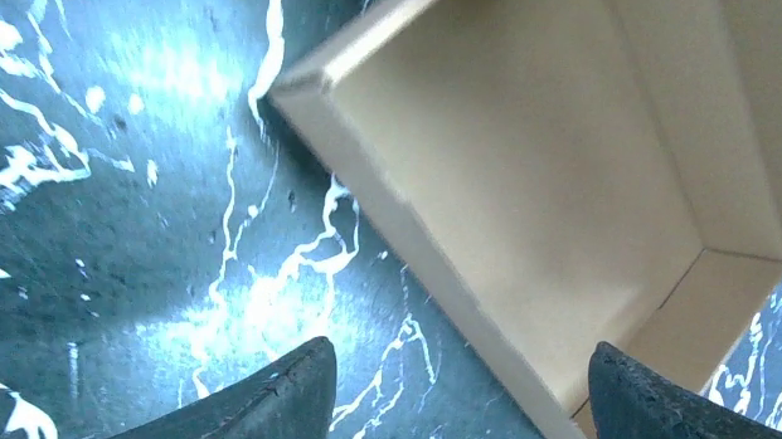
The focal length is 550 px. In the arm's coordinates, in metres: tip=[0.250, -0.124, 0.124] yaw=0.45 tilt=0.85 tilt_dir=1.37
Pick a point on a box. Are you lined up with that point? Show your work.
Box: pixel (524, 111)
Going straight down, the gripper lands at: (319, 273)
Error right in the image ~ 0.110 m
Error up in the image ~ 0.072 m
Image right, in the arm's axes = (cos(yaw), sin(yaw)) = (cos(0.45), sin(0.45)) = (0.900, 0.435)
Image up, in the arm's axes = (-sin(yaw), cos(yaw)) = (-0.435, 0.900)
Move = error right * image right + error up * image up = 0.110 * (0.900, 0.435) + 0.072 * (-0.435, 0.900) = (0.068, 0.113) m
New position = tip + move = (0.250, -0.124) + (0.068, 0.113) = (0.318, -0.011) m
Length of the move = sqrt(0.068**2 + 0.113**2) = 0.132 m
Lined up (within 0.02 m)? 0.132 >= 0.02, so no
